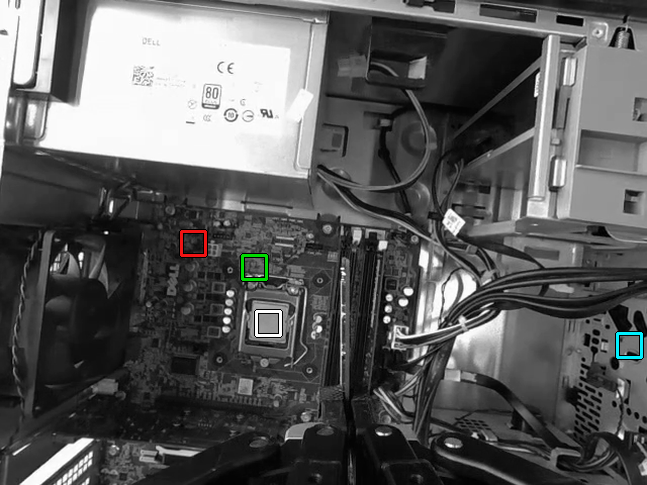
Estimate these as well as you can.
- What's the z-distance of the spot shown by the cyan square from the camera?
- 291 millimetres
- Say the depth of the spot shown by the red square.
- 332 millimetres
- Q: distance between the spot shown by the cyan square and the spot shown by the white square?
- 272 millimetres
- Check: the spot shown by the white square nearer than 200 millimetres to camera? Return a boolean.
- False
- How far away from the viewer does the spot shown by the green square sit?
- 331 millimetres
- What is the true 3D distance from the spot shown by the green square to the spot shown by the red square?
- 54 millimetres
